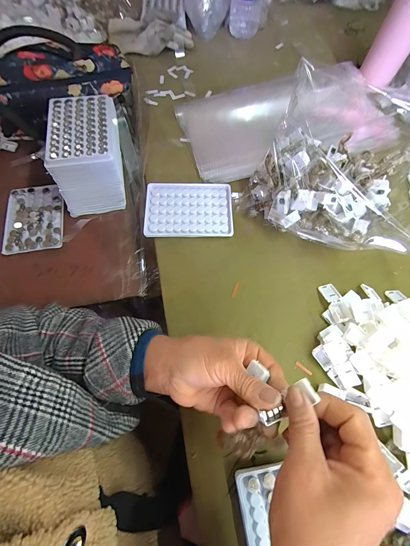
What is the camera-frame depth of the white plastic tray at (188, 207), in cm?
39.4
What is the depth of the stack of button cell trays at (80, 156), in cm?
41.4
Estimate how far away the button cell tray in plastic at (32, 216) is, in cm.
43.4
